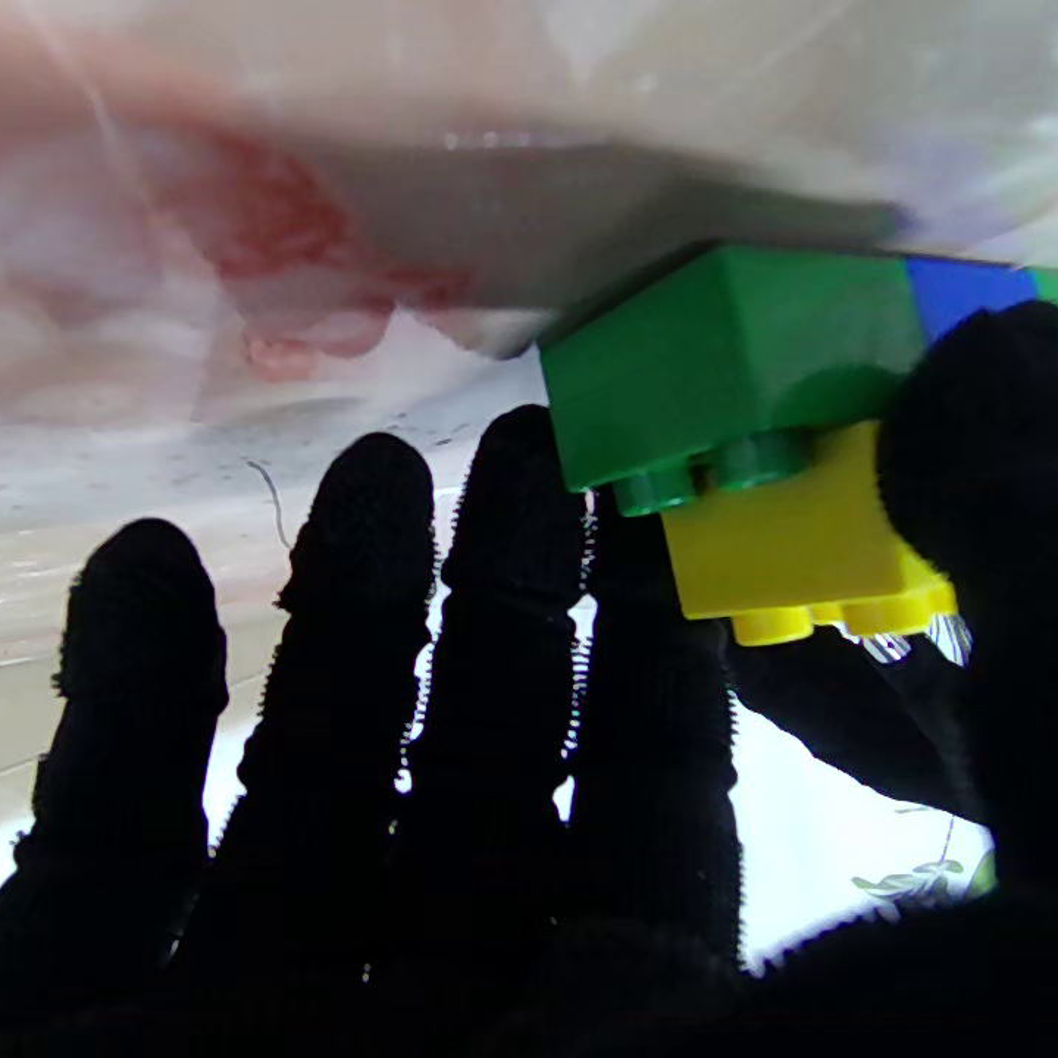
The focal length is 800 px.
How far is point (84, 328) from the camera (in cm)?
7.5
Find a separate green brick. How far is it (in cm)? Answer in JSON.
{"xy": [769, 343], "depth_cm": 7.8}
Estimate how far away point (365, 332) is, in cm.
8.8
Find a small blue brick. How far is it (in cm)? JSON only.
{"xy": [964, 281], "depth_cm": 9.6}
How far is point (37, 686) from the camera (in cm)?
43.9
